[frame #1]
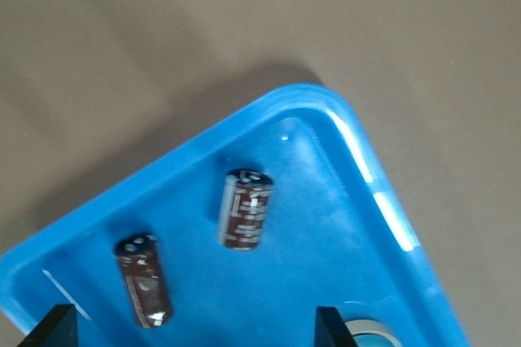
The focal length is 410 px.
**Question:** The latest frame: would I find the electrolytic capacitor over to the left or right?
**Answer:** Left.

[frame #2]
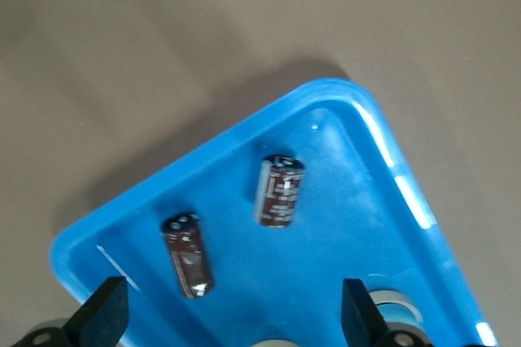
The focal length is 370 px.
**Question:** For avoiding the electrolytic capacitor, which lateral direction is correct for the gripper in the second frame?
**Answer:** Right.

